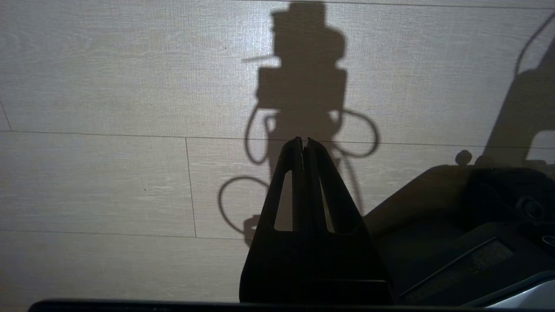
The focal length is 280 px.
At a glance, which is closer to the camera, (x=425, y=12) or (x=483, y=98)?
(x=425, y=12)

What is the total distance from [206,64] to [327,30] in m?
0.178

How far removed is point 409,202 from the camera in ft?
1.591

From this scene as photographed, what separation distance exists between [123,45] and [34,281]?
21.12 inches

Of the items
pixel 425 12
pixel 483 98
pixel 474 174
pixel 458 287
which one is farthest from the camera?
pixel 474 174

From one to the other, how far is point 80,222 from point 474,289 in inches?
24.02

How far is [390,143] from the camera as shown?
17.58 inches

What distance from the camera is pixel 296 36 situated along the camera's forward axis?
0.391 metres

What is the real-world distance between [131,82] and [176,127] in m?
0.091

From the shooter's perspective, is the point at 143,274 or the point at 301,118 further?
the point at 143,274

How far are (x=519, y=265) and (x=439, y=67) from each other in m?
0.275

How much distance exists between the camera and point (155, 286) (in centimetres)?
57.2

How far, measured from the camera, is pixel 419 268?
0.325 metres

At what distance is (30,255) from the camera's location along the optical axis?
21.76 inches

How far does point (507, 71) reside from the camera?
402 mm

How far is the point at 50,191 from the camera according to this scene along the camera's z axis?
1.626 feet

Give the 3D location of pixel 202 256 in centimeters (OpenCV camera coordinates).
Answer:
(-14.5, 18.7, 54.0)

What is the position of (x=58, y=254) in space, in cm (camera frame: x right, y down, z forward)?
(-43.3, 18.7, 54.8)

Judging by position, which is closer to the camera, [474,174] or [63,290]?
[474,174]

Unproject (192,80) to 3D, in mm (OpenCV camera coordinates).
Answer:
(-127, -118, 416)

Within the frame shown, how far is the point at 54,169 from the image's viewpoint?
479 mm

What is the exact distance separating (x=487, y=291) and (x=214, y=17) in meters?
0.441

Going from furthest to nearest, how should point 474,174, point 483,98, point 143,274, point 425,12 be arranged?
1. point 143,274
2. point 474,174
3. point 483,98
4. point 425,12
